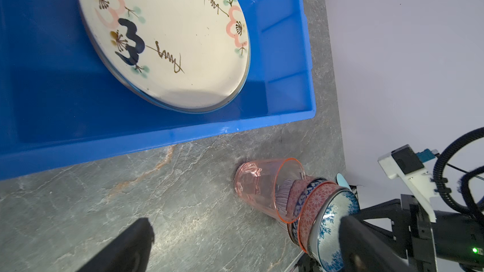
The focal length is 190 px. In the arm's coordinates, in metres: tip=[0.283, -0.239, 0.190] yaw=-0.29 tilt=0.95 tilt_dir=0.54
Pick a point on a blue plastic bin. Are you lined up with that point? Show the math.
Blue plastic bin: at (51, 114)
Spot straight below the gripper: (133, 189)
Offset right in the image ~ -0.075 m
Offset up in the image ~ 0.070 m
Image right, in the arm's axes = (cos(yaw), sin(yaw)) = (cos(-0.29), sin(-0.29)) = (0.958, -0.286)
Image up, in the arm's axes = (-sin(yaw), cos(yaw)) = (0.286, 0.958)
Move = offset right * image right + offset up * image up = -0.075 * (0.958, -0.286) + 0.070 * (0.286, 0.958) = (-0.052, 0.089) m
Goal = tip + move = (0.283, -0.239) + (-0.052, 0.089) = (0.231, -0.150) m
Length of the move = sqrt((-0.052)**2 + 0.089**2) = 0.103 m
Lined up (within 0.02 m)? 0.103 >= 0.02, so no
